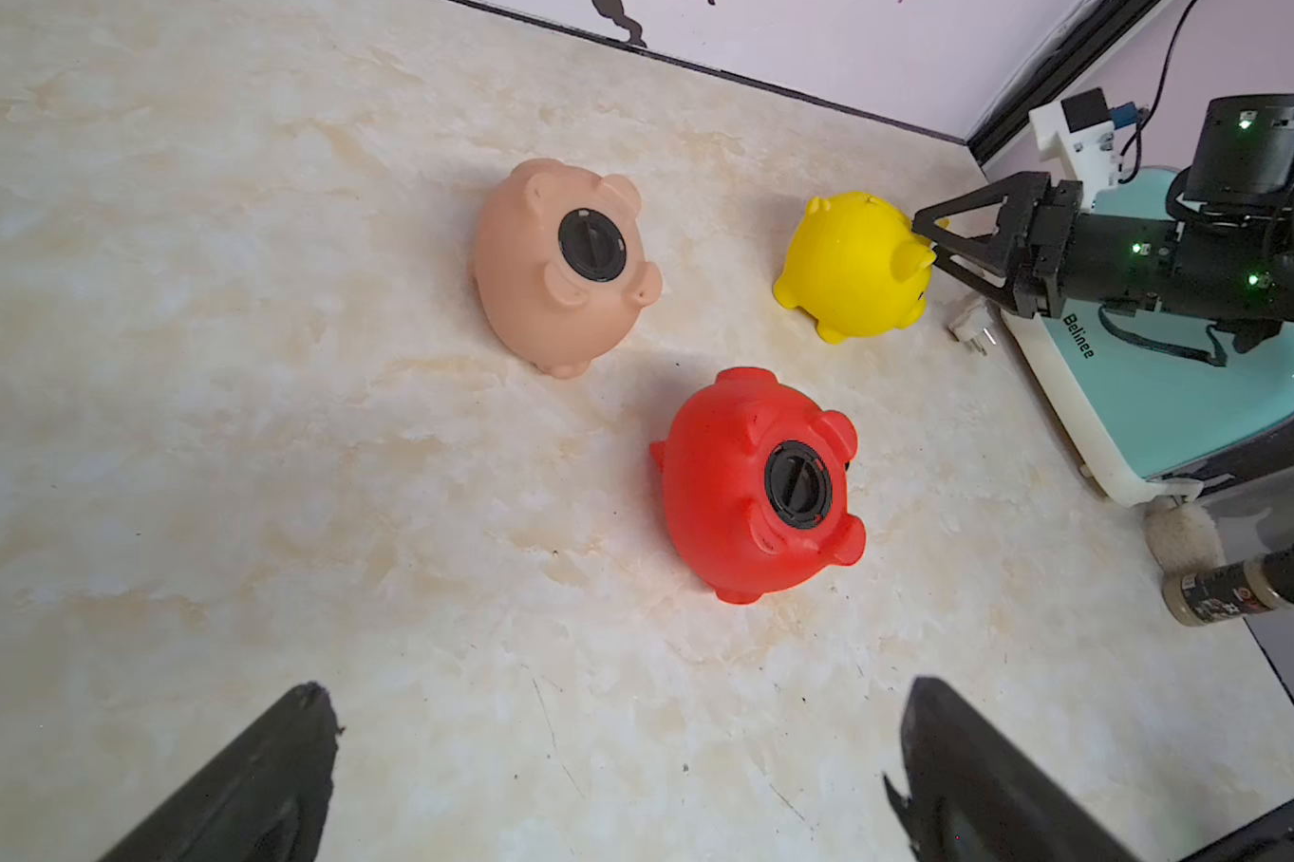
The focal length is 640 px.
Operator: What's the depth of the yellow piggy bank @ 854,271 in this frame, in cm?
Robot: Roughly 47.8 centimeters.
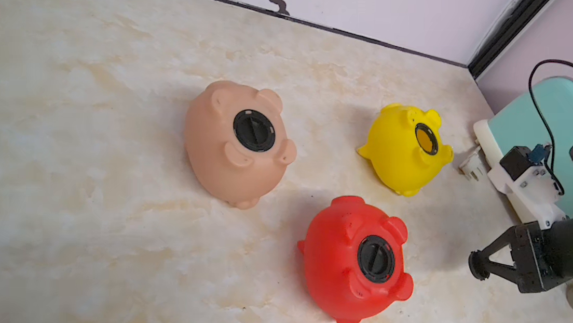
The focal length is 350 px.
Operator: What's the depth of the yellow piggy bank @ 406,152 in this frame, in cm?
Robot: Roughly 45.7 centimeters.
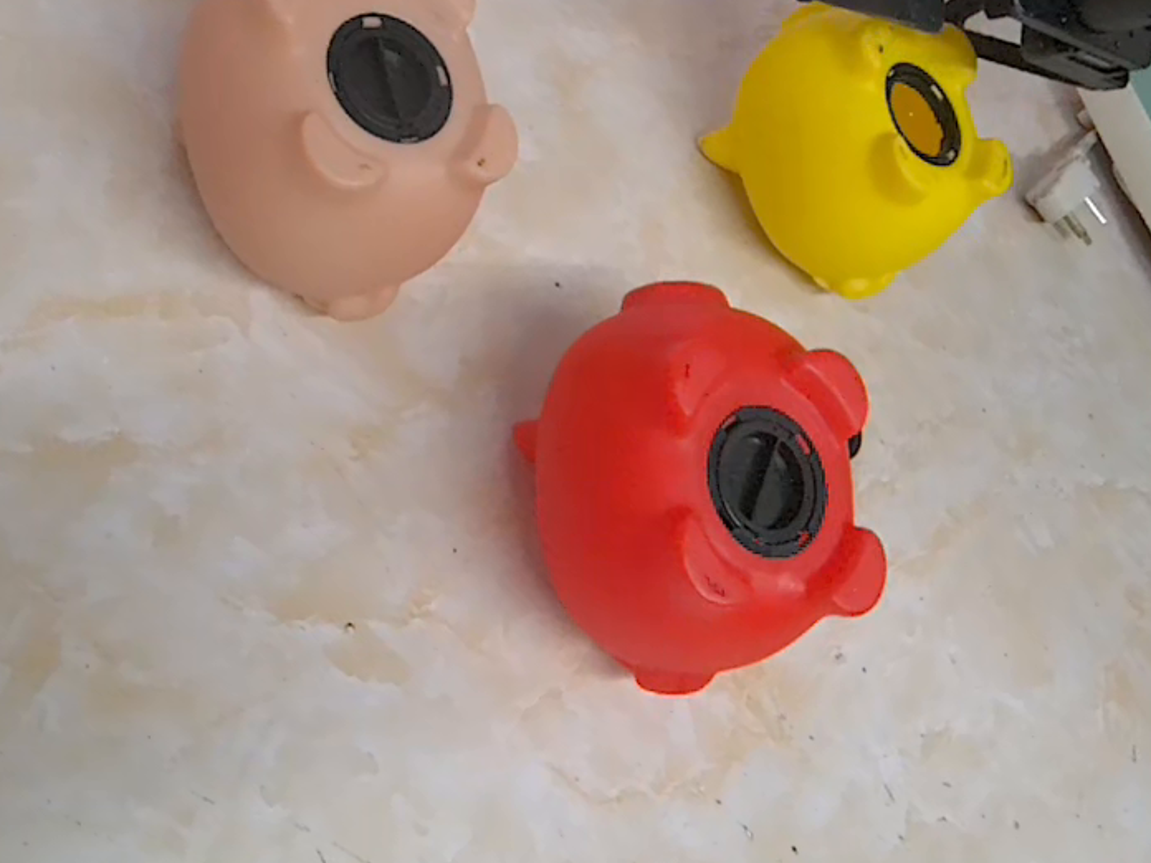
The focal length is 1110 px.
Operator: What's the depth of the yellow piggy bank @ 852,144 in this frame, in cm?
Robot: Roughly 46.1 centimeters.
